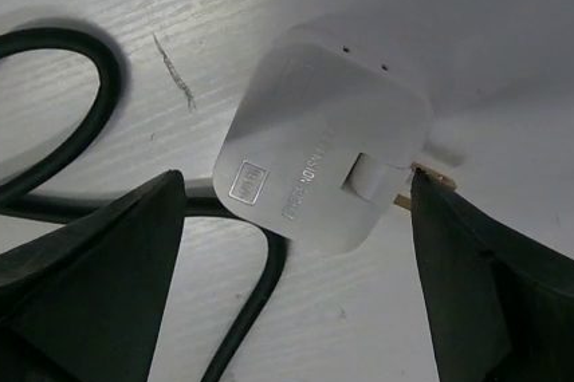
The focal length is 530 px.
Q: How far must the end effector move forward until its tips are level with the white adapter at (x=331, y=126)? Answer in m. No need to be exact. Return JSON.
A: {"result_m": 0.02}
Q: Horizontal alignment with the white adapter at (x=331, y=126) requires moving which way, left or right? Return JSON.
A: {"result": "right"}
